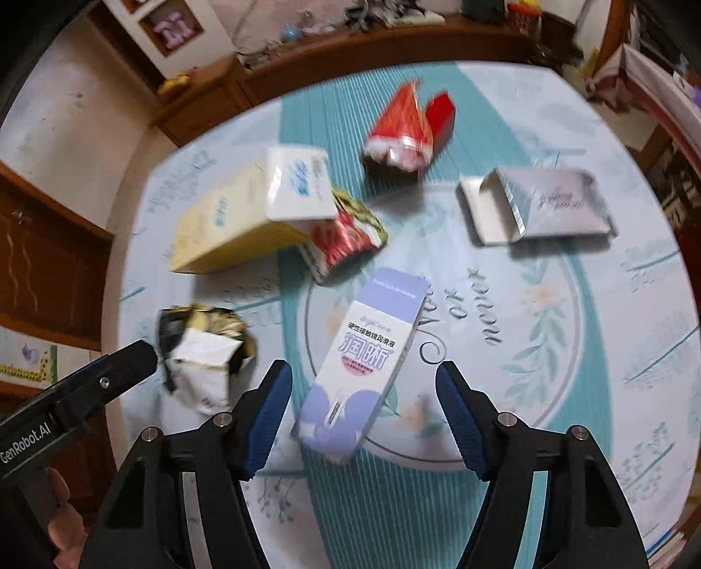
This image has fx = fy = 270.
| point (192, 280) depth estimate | 18.6 centimeters |
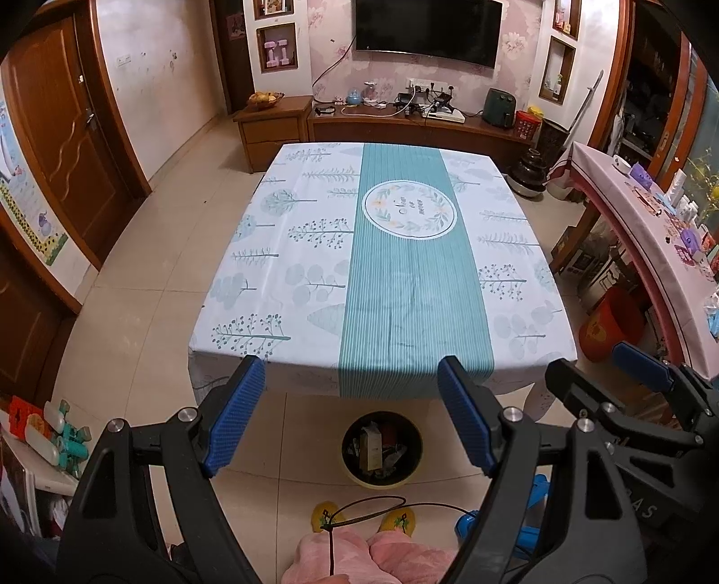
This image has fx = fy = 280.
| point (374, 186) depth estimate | 64.2 centimeters |
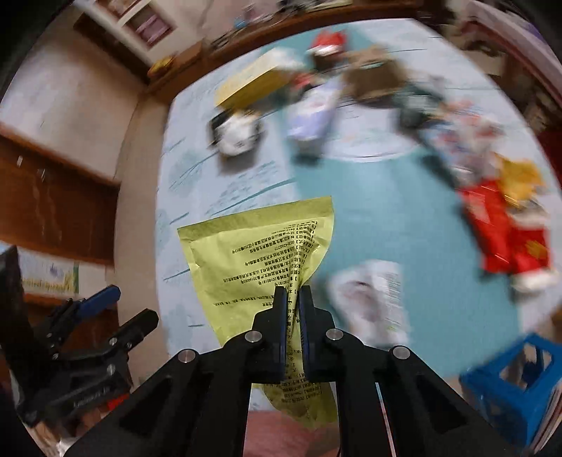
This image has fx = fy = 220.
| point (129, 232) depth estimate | 140.9 centimeters |
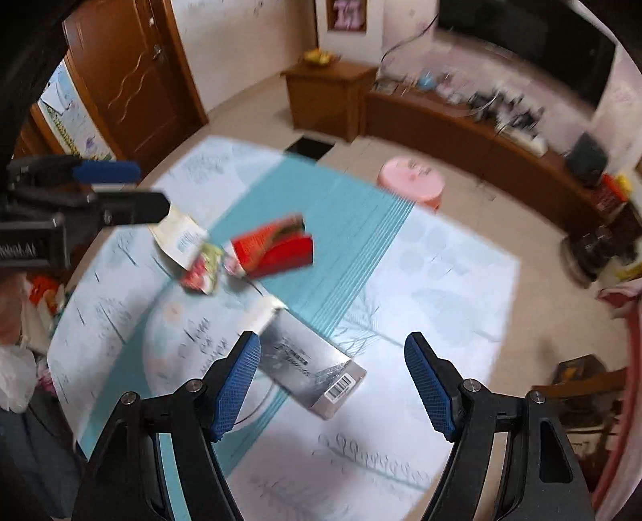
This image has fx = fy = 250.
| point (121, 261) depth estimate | 34.3 centimeters |
